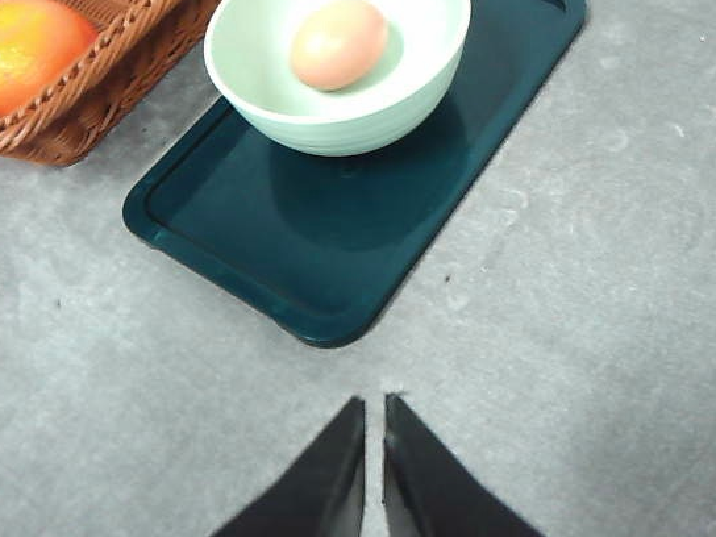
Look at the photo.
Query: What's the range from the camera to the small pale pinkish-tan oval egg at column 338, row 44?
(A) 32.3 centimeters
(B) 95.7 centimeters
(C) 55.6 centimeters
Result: A
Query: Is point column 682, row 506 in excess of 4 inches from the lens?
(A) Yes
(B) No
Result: A
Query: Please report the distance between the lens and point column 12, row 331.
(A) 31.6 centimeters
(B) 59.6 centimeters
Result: A
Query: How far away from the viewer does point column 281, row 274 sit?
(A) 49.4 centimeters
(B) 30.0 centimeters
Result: B
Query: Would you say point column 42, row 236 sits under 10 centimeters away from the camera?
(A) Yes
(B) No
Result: B
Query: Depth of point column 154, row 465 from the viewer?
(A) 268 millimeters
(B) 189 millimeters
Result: A
